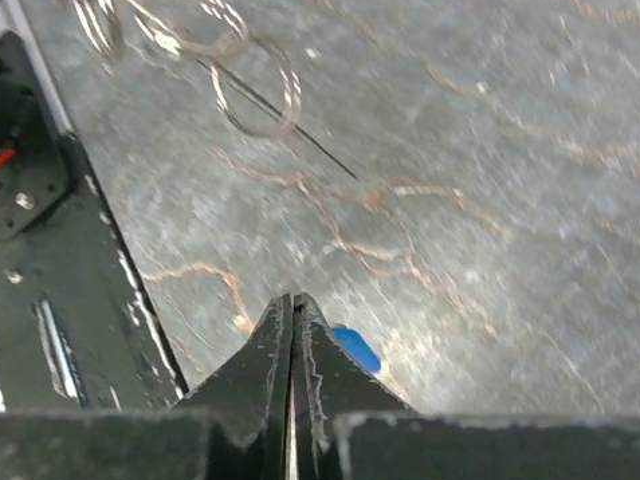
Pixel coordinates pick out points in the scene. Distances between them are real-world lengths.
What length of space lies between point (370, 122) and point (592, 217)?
12.0 cm

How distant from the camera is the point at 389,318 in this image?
0.27 meters

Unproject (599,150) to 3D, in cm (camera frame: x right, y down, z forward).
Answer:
(12.1, -3.9, 25.6)

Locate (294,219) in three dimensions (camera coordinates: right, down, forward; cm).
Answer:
(-1.4, -1.1, 30.9)

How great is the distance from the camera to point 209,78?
14.60 inches

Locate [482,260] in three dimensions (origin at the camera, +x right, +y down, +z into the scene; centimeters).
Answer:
(7.2, 0.9, 26.1)

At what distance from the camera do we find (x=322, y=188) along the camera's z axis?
308 millimetres

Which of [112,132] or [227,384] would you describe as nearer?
[227,384]

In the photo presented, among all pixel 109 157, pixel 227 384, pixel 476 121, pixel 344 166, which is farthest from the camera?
pixel 109 157

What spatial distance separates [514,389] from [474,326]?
0.03m

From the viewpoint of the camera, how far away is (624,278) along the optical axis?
236 mm

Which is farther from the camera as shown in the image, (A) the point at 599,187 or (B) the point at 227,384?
(A) the point at 599,187

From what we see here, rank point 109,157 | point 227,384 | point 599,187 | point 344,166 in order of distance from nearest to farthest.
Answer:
point 227,384 < point 599,187 < point 344,166 < point 109,157

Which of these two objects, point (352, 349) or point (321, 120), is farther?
point (321, 120)

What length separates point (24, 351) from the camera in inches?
13.95

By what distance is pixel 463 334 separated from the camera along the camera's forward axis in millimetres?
254

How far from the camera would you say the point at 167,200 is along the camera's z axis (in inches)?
13.85

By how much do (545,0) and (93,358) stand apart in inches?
12.25

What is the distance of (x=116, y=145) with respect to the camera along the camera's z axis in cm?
38.8

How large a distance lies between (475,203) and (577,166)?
0.05 meters

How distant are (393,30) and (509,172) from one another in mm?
110

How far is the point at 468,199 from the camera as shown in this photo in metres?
0.27

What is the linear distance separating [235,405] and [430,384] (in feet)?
0.62
